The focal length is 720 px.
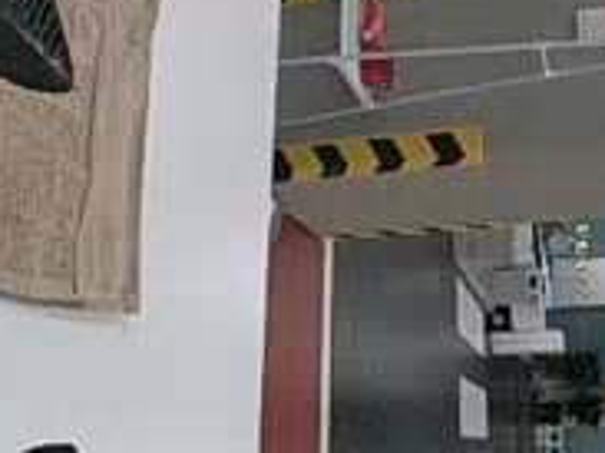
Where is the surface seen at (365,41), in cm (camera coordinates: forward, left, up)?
(216.2, -19.1, 55.0)

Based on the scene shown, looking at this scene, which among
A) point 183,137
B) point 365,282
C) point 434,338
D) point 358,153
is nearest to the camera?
point 183,137

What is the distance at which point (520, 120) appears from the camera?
2.131 meters

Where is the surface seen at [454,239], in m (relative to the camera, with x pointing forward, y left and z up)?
(6.800, -1.462, -0.129)

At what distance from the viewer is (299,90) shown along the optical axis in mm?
2388

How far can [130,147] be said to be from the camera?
40.3 centimetres

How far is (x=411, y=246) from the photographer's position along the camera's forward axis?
5032 millimetres

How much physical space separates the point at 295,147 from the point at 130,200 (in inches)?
79.04

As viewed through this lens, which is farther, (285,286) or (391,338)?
(391,338)

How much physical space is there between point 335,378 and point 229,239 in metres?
2.885

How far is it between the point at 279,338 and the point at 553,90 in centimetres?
133.1

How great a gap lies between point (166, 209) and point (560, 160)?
1.986m

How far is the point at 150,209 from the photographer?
428mm

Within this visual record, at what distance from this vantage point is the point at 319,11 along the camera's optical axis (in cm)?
251.6

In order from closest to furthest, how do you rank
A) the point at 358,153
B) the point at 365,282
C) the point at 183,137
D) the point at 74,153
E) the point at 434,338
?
the point at 74,153
the point at 183,137
the point at 358,153
the point at 365,282
the point at 434,338

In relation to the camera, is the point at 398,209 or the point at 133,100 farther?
the point at 398,209

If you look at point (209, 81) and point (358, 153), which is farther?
point (358, 153)

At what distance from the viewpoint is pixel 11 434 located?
0.314 metres

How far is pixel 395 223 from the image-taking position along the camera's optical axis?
9.384 ft

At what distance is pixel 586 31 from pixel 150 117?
2.013 metres

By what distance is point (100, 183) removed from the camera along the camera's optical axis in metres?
0.377

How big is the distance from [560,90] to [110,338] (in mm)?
1976

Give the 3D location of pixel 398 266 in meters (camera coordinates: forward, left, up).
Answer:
(4.602, -0.623, -0.259)
